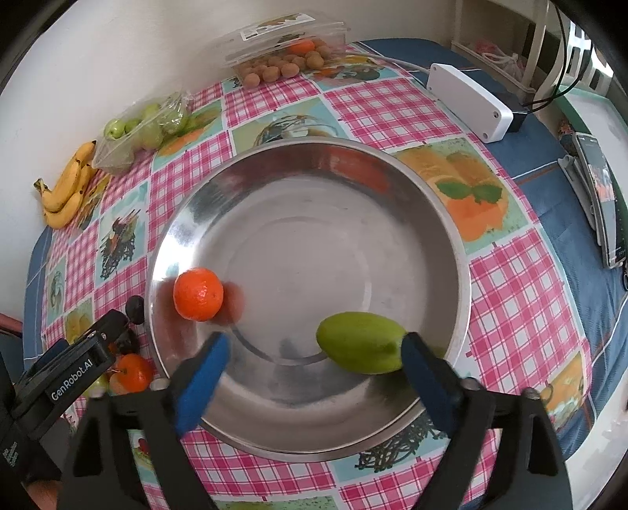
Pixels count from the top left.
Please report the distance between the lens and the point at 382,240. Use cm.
17.1 cm

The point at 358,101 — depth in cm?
22.5 cm

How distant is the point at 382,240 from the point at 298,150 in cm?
9.9 cm

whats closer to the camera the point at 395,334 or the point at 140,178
the point at 395,334

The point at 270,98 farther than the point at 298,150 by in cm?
7.0 cm

